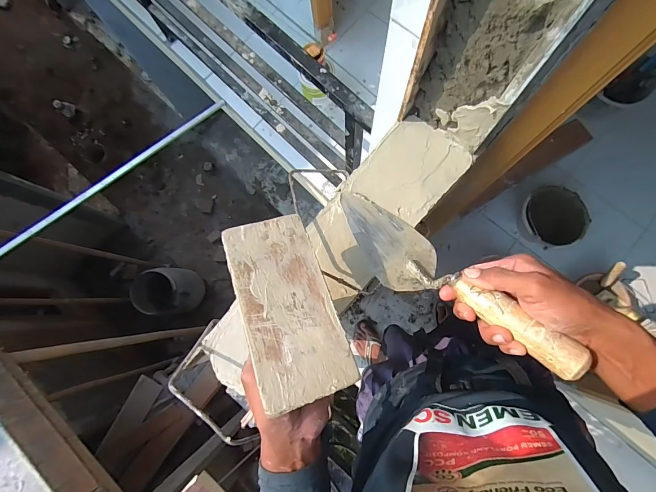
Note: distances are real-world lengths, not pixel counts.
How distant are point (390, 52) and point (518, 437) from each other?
529 mm

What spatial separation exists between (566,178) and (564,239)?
0.828 ft

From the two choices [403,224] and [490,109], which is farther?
[403,224]

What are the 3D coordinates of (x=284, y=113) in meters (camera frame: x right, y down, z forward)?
(-0.168, -0.518, 1.297)

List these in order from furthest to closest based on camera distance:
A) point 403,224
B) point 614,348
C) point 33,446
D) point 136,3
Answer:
1. point 136,3
2. point 33,446
3. point 403,224
4. point 614,348

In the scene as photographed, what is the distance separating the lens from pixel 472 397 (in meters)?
0.391

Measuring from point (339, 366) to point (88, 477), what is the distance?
1.718 metres

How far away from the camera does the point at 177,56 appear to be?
1841 mm

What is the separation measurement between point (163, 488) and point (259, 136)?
1.839 m

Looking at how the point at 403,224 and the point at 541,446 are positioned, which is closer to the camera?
the point at 541,446

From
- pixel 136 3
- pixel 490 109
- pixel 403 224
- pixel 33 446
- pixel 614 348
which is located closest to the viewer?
pixel 614 348

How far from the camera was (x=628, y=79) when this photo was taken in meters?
1.354

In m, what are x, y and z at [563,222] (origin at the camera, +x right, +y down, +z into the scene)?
(0.980, -0.095, 1.330)

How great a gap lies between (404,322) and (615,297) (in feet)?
2.613

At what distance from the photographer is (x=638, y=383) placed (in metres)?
0.281

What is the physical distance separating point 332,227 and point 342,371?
0.675 feet

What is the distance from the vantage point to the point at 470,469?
277 mm

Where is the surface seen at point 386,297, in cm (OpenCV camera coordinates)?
(25.7, 22.6, 142.5)

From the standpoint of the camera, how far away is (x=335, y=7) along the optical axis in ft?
6.010

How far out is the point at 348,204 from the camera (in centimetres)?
43.4

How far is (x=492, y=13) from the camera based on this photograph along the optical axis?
280 millimetres

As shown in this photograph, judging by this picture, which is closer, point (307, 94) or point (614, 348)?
point (614, 348)

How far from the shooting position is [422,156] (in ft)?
1.477
